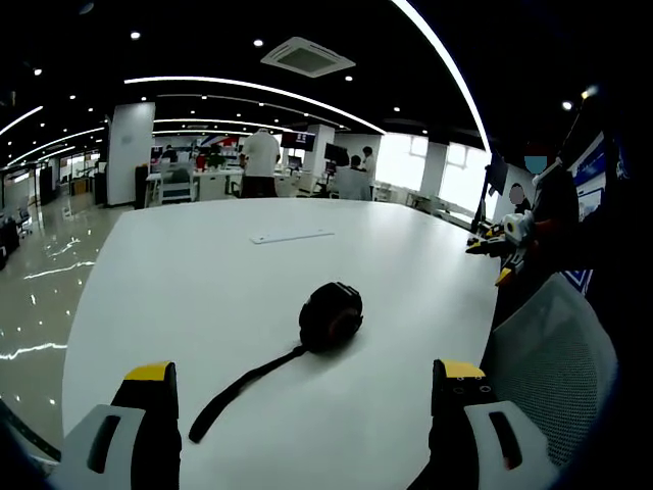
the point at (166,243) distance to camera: 49.0 cm.
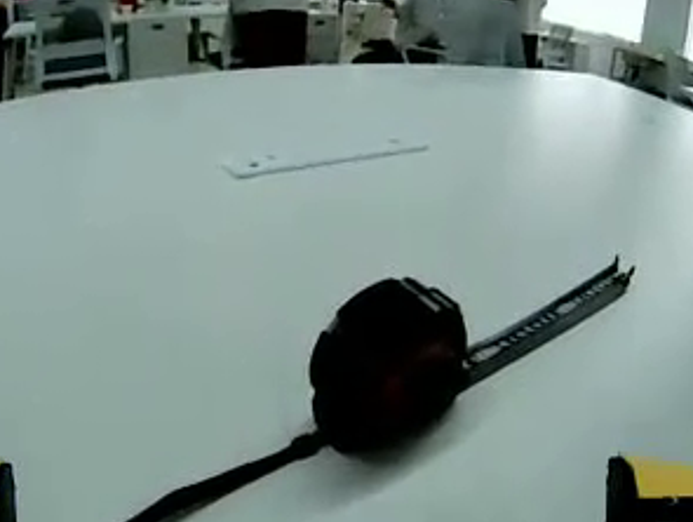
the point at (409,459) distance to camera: 25.7 cm.
